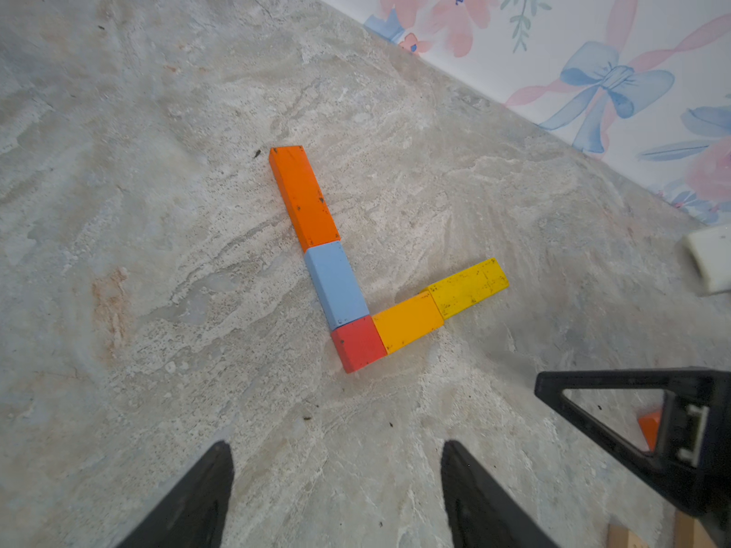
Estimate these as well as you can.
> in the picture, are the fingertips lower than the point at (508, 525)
no
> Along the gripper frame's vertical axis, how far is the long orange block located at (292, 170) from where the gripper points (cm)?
up by 4.9 centimeters
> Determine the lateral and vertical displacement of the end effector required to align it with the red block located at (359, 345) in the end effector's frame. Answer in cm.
right by 1.4 centimeters, down by 5.0 centimeters
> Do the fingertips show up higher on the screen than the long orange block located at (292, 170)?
no
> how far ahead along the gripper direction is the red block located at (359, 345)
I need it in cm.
around 11.2 centimeters
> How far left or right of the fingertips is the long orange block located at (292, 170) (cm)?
left by 3.8 centimeters
